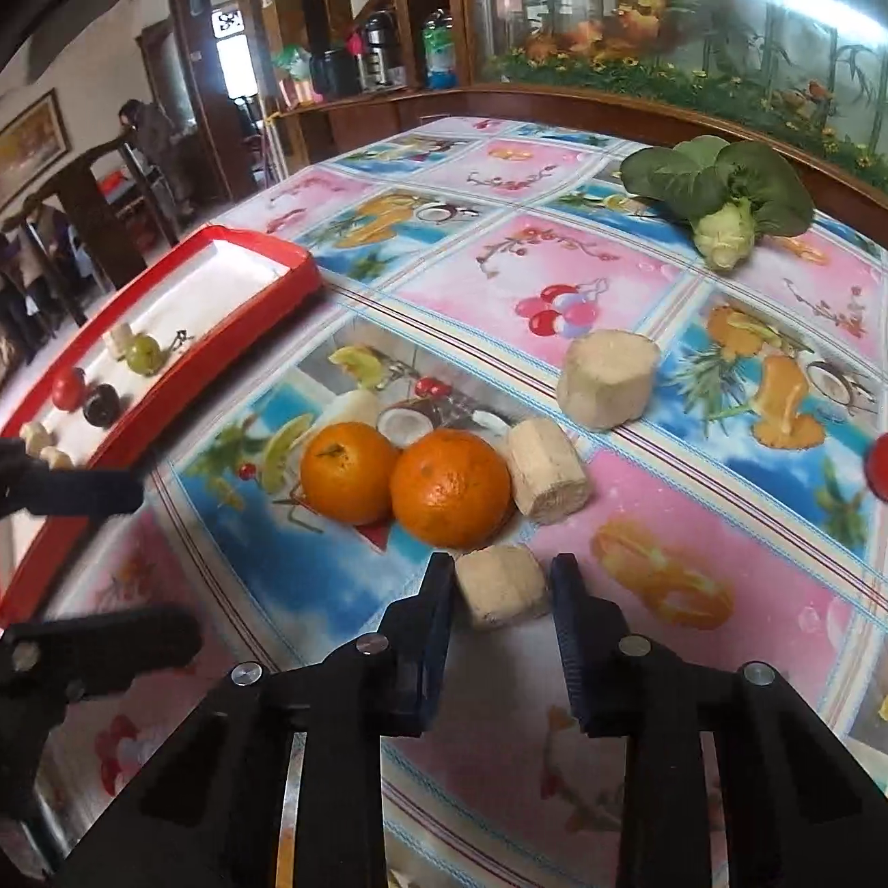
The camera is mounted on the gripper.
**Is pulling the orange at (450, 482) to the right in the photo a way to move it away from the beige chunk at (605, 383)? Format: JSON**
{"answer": "no"}

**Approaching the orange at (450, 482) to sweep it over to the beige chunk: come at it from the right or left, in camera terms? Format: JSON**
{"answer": "left"}

